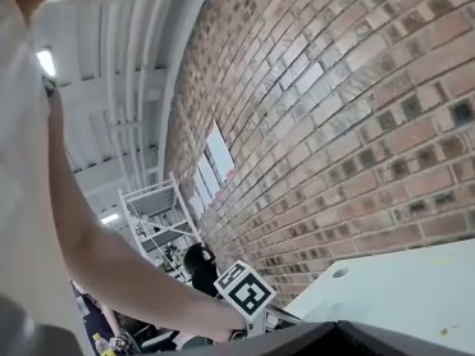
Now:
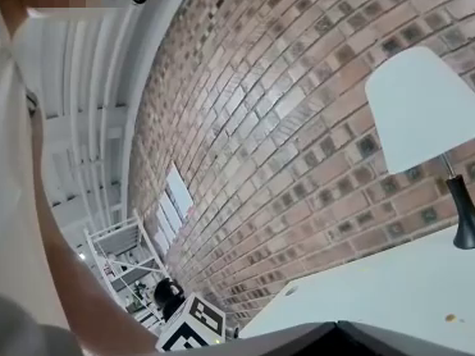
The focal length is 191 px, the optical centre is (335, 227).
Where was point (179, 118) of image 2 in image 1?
[225, 73]
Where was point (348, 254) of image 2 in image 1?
[414, 239]
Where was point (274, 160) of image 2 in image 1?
[338, 120]
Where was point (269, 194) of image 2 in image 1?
[327, 159]
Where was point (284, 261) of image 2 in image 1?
[333, 238]
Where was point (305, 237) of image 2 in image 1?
[364, 213]
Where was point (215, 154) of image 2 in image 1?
[265, 111]
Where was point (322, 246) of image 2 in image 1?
[383, 226]
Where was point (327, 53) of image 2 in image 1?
[417, 1]
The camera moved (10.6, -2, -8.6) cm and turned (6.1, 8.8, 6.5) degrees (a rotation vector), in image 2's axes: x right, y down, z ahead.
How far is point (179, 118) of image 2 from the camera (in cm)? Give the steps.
Same point in image 1: (225, 73)
Lens distortion: too large to triangulate
Estimated depth ≈ 76.2 cm
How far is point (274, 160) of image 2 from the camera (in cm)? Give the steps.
Same point in image 1: (338, 120)
Lens distortion: too large to triangulate
Estimated depth ≈ 62.2 cm
